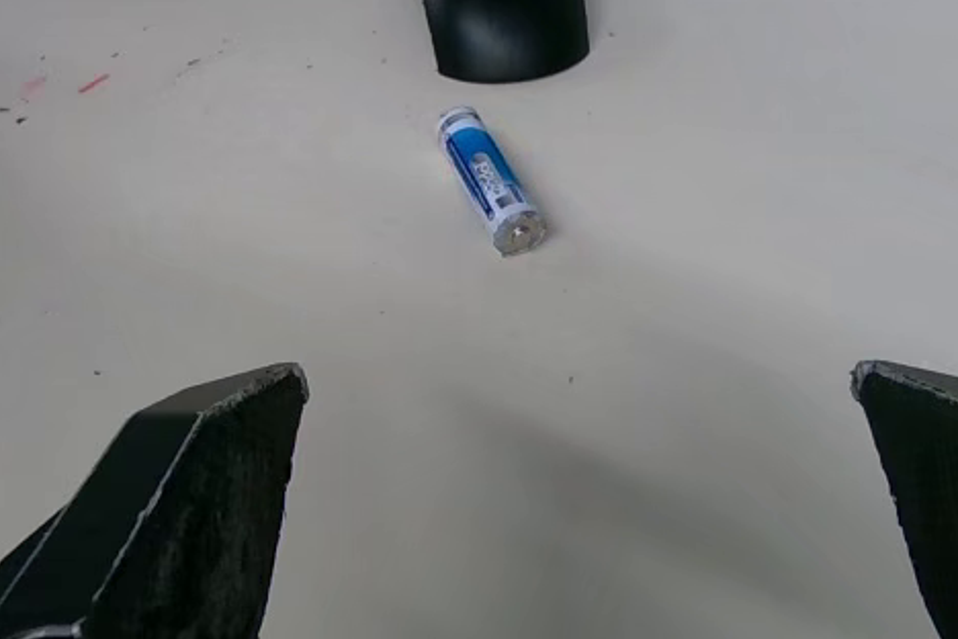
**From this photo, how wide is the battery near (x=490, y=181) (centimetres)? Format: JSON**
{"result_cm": 1.4}

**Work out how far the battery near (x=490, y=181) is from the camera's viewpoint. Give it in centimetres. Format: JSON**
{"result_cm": 20.6}

